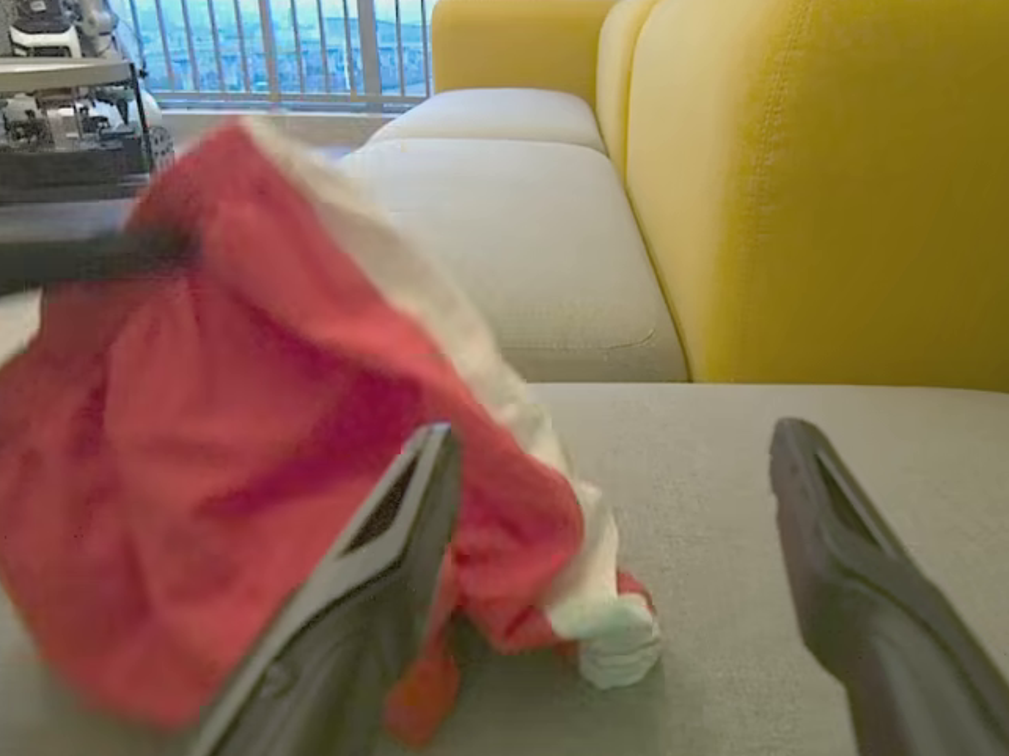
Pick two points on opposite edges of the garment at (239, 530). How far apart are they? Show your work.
Actual size ≈ 18.3 cm
Edges: (45, 660), (500, 357)
Size in the image = sqrt((500 - 45)^2 + (660 - 357)^2) = 547 px
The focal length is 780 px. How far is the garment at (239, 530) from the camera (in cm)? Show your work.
Depth = focal length * actual size / size in the image = 780 * 18.3 / 547 = 26.1 cm
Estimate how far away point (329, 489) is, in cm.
25.3
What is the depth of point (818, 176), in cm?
61.9
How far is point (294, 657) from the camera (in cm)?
7.2
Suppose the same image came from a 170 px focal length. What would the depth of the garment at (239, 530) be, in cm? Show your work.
Depth = focal length * actual size / size in the image = 170 * 18.3 / 547 = 5.7 cm
